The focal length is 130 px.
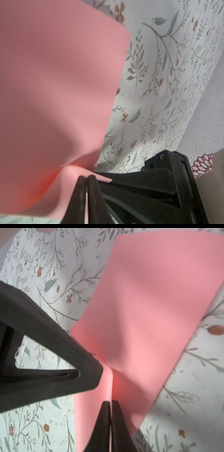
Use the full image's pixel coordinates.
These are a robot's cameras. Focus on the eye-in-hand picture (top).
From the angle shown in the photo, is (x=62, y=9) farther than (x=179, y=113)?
No

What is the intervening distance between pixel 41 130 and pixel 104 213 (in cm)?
5.3

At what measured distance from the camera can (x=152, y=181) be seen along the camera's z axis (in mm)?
123

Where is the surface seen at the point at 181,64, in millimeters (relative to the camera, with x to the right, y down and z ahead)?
(119, -79, 247)

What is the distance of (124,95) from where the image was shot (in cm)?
13.2

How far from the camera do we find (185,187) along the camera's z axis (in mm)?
128

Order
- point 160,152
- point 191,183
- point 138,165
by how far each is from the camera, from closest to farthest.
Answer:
point 191,183, point 160,152, point 138,165

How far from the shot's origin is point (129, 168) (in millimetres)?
233

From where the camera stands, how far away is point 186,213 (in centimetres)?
11.2

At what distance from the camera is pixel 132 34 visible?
109 millimetres

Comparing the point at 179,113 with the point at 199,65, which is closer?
the point at 199,65

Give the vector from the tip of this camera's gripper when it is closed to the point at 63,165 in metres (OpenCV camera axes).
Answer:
(-0.020, -0.010, 0.003)

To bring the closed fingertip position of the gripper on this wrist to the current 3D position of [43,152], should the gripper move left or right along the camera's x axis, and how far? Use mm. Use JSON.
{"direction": "left", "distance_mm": 26}

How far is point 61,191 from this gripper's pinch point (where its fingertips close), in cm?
1.9

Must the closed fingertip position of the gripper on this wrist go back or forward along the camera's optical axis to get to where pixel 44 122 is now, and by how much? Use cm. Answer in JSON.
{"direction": "back", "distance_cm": 2.2}

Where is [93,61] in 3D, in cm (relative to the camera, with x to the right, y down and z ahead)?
(-1.3, -3.2, 8.5)

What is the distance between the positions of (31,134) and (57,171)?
0.132 feet

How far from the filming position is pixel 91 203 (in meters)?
0.07

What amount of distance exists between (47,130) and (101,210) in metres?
0.05

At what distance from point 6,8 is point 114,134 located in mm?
128

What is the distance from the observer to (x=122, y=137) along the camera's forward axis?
16.3 centimetres

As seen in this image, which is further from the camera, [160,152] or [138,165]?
[138,165]

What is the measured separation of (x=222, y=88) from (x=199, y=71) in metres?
0.36

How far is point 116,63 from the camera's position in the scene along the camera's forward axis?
0.10m

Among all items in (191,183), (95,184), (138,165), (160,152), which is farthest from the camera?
(138,165)

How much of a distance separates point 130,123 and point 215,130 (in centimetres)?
64.9

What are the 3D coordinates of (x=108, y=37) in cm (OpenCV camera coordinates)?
(-0.3, -4.9, 8.9)
